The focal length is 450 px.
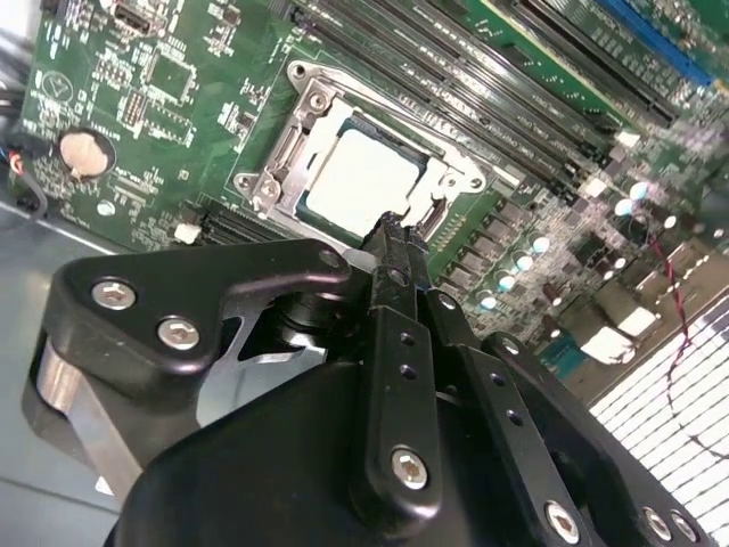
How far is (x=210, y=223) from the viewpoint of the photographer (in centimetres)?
21.3

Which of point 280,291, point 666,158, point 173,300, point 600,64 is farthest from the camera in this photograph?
point 666,158

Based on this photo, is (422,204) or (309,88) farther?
(422,204)

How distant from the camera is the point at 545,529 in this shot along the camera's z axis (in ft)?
0.199

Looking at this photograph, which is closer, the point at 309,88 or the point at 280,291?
the point at 280,291

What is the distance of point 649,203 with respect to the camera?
0.220m

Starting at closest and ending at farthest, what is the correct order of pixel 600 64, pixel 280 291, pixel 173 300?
pixel 173 300 < pixel 280 291 < pixel 600 64

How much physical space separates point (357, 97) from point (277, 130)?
0.038m

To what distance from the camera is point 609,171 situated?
0.192m

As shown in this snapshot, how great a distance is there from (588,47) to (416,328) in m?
0.149

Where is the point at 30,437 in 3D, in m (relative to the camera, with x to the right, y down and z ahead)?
(-0.106, 0.053, 0.142)

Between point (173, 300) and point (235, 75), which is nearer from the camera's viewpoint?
point (173, 300)

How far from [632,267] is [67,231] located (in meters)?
0.286

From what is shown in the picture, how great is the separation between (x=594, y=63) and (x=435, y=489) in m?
0.182

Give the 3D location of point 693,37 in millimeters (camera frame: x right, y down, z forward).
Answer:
(116, -82, 157)

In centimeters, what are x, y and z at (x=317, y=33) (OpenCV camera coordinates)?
(-1.8, -9.4, 17.7)

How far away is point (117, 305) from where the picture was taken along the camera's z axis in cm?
6.9

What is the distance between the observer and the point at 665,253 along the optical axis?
220mm

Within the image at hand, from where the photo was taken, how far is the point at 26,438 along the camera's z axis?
5.56 inches

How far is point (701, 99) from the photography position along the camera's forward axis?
19.5 centimetres

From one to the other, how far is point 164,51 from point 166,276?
0.145m

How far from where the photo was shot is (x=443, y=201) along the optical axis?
21.5 centimetres
